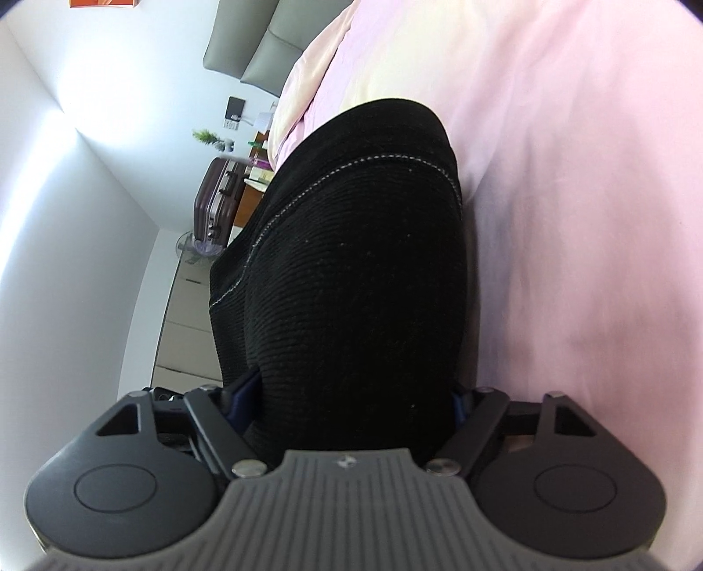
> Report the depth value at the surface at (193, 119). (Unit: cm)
160.5
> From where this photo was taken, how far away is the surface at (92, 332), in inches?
92.3
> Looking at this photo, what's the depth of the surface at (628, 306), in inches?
3.3
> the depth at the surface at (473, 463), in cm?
6.0
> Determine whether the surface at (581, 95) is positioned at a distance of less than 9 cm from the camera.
Nope
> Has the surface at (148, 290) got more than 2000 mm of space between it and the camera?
Yep
